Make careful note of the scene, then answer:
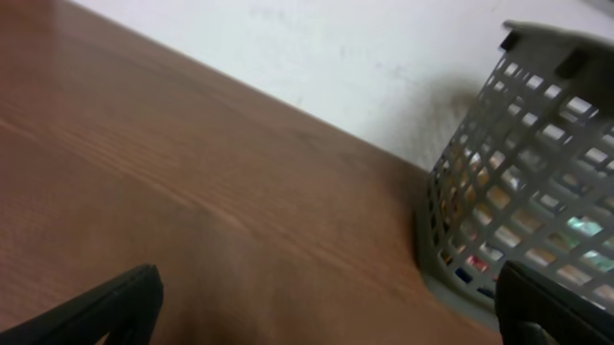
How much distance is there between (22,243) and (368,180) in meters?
0.42

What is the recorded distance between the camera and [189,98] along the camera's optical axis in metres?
0.48

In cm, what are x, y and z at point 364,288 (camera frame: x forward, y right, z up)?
(32.5, 5.8, -12.2)

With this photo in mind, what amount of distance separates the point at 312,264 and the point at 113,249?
0.18 metres

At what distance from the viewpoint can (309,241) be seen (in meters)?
0.34

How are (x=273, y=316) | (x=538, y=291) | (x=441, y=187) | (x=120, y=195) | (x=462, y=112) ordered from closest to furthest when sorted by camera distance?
1. (x=538, y=291)
2. (x=273, y=316)
3. (x=120, y=195)
4. (x=441, y=187)
5. (x=462, y=112)

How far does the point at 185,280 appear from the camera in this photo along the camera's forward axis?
25.3 centimetres

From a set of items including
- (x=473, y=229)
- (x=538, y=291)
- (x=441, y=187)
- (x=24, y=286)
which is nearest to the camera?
(x=538, y=291)

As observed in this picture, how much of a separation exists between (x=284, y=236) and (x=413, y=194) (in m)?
0.29

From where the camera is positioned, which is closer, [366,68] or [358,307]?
[358,307]

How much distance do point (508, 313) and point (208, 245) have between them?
0.25 metres

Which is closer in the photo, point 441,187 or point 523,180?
point 523,180

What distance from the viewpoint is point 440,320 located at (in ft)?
1.09

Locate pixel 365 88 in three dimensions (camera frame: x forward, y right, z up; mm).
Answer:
(577, 104, 156)

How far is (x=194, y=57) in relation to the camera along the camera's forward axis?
59.6 centimetres

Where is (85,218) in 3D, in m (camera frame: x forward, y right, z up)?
(0.258, -0.187, -0.039)

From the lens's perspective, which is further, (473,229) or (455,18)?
(455,18)

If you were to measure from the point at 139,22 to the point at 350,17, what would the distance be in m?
0.39

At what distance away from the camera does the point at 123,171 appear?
0.31 m

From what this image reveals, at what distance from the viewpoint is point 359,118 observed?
60.9 centimetres

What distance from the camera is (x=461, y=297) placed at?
1.122 ft

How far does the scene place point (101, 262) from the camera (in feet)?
0.78

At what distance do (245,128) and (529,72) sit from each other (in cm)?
36.3
